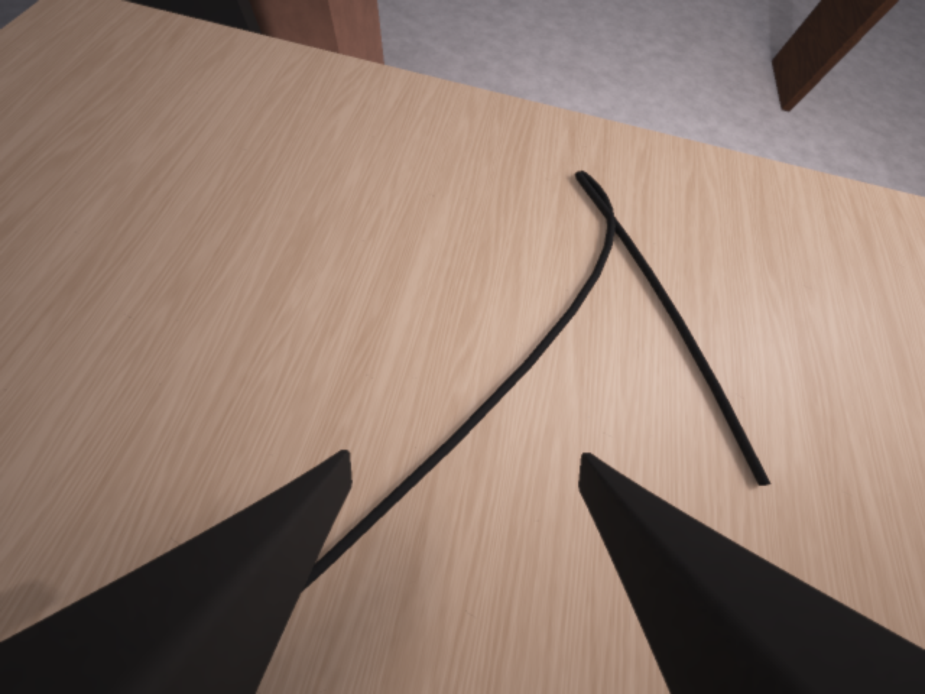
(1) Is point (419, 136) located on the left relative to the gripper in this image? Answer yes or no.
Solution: yes
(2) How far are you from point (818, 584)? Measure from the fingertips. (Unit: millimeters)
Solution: 251 mm away.
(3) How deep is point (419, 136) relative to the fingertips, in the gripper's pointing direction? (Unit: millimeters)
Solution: 242 mm in the pointing direction.
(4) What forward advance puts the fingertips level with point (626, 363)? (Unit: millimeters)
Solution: Roughly 135 mm ahead of the tips.
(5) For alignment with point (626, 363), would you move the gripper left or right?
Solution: Right.
